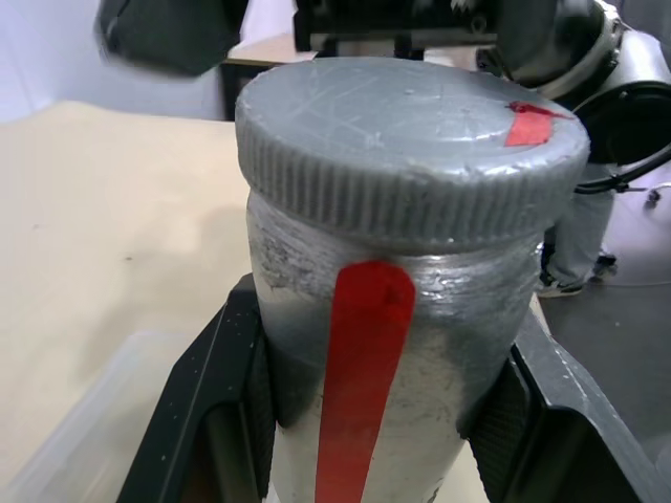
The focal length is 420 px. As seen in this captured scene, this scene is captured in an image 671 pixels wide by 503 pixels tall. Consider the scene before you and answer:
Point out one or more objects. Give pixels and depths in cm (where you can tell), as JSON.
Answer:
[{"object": "jar", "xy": [367, 388], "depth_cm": 5.9}, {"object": "lid", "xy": [403, 136]}]

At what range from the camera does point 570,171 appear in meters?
0.054

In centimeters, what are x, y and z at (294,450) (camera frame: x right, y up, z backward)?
(-0.8, -3.6, -7.6)

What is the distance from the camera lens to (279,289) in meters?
0.059

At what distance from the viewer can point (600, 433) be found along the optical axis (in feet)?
0.181

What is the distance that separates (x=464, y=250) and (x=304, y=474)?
5.4 centimetres

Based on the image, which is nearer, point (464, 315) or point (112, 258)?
point (464, 315)

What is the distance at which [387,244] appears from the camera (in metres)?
0.051

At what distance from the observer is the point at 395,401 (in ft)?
0.198

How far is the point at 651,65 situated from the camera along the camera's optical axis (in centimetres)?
23.7

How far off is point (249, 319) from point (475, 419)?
0.141 feet

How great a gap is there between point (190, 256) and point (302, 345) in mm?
330

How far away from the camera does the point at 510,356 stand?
0.215 ft

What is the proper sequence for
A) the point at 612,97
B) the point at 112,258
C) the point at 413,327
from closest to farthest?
the point at 413,327 → the point at 612,97 → the point at 112,258

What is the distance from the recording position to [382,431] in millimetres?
64

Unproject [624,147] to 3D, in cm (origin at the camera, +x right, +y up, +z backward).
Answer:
(18.0, 6.6, -25.5)

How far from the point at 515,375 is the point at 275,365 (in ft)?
0.124

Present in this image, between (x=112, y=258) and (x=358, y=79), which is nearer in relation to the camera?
(x=358, y=79)
